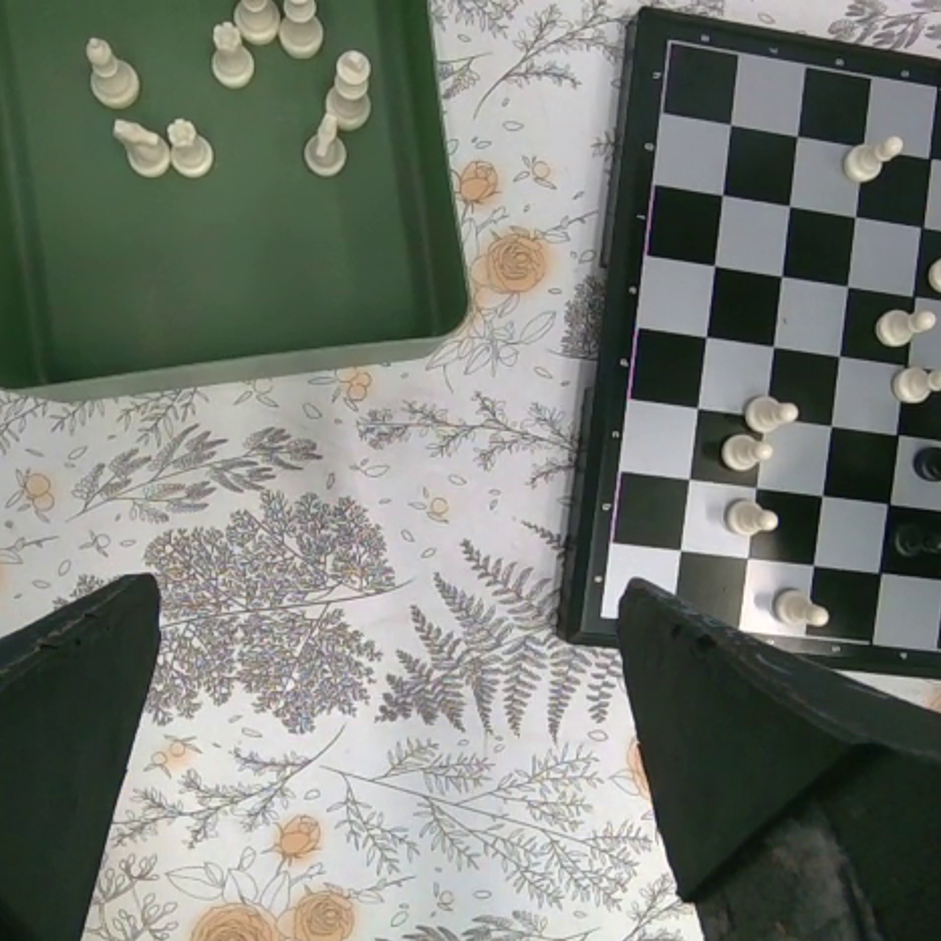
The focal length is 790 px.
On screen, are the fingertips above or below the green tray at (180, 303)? below
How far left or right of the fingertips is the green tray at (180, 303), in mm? left 92 mm
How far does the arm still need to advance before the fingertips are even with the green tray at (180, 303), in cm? about 20.0 cm
